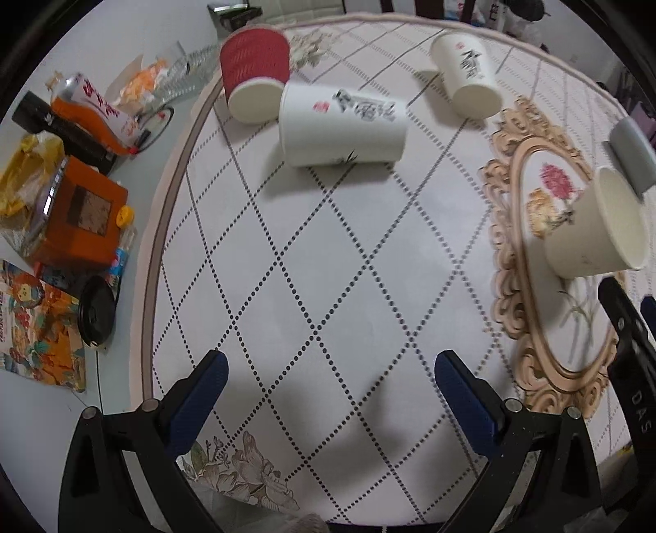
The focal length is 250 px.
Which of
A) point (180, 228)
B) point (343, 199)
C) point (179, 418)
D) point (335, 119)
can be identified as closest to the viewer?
point (179, 418)

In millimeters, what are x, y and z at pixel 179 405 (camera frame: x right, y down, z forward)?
(-50, 42, 65)

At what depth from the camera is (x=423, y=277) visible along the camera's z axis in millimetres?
167

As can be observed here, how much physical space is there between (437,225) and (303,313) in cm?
11.8

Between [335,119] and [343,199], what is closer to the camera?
[335,119]

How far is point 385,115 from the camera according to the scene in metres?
0.139

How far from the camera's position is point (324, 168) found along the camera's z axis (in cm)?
19.5

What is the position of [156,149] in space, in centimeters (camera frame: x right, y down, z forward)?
(-24.3, -18.0, 25.5)

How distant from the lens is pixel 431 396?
0.150m

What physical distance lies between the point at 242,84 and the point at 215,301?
19.2 centimetres

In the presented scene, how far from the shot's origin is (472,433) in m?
0.068

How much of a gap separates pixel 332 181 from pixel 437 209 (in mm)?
85

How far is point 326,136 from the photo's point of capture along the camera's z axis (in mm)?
148

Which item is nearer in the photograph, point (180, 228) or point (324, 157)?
point (324, 157)

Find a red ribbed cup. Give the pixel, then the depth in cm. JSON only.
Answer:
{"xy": [253, 74], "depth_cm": 16.4}

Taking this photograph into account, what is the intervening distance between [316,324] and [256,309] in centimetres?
4.8

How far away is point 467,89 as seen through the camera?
0.482 ft

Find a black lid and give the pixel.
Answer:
[96, 314]

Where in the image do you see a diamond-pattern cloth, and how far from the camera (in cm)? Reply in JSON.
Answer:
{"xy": [286, 254], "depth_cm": 18.6}

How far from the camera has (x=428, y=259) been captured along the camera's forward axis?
16.8 centimetres
